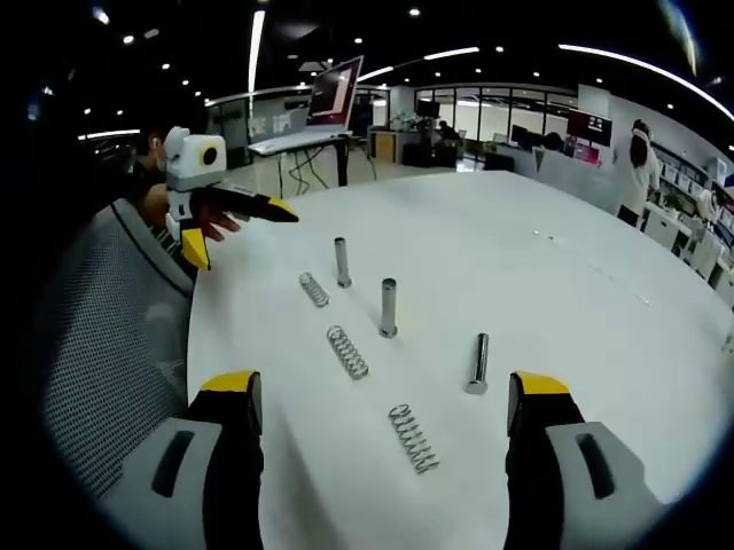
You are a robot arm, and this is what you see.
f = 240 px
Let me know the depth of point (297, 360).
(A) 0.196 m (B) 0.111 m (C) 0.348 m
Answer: A
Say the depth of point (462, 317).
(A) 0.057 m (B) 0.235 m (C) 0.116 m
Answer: B
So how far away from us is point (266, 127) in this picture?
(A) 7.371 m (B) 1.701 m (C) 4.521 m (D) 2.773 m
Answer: C
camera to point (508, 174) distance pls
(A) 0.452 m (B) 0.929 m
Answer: B
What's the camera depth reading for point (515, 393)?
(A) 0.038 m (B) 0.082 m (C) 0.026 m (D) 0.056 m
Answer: B
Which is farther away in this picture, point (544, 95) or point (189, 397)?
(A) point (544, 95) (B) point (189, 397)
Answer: A
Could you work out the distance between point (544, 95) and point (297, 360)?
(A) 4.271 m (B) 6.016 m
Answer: B
